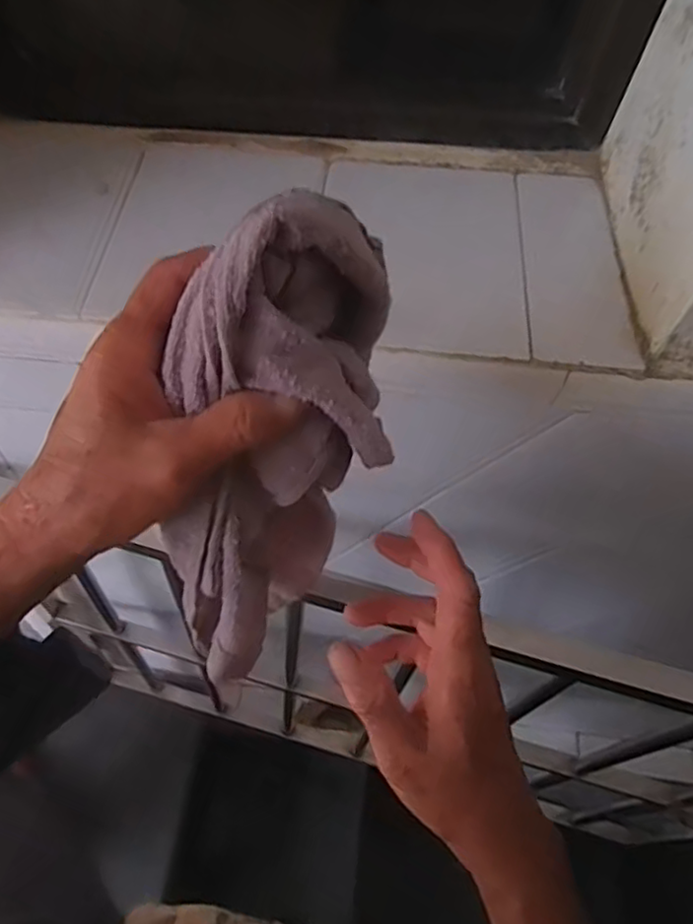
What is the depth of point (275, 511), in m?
0.262
